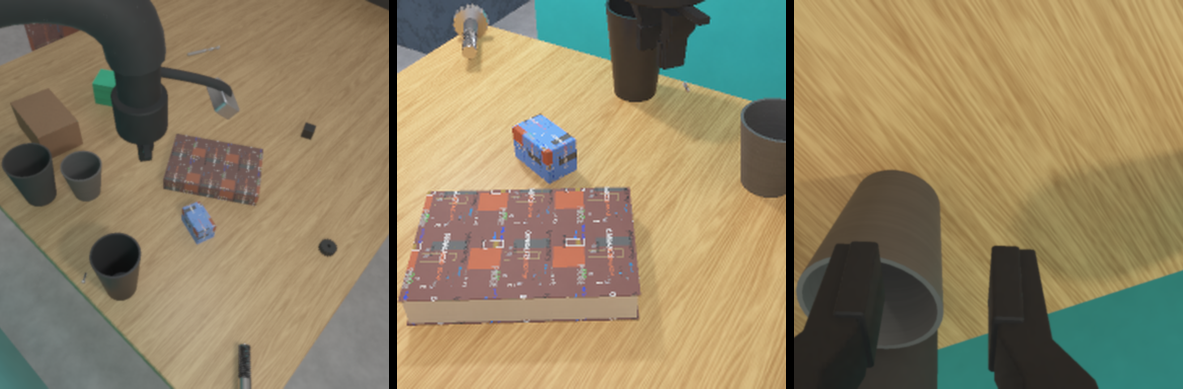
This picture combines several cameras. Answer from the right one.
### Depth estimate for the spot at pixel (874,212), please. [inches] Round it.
Looks like 11 inches.

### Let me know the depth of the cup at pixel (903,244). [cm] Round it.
Maybe 26 centimeters.

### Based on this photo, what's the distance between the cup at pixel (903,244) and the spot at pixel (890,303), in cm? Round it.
It comes to 6 centimeters.

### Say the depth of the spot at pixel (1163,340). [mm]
506 millimeters, roughly.

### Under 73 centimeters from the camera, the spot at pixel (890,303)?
Yes.

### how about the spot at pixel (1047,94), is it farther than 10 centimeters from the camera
Yes.

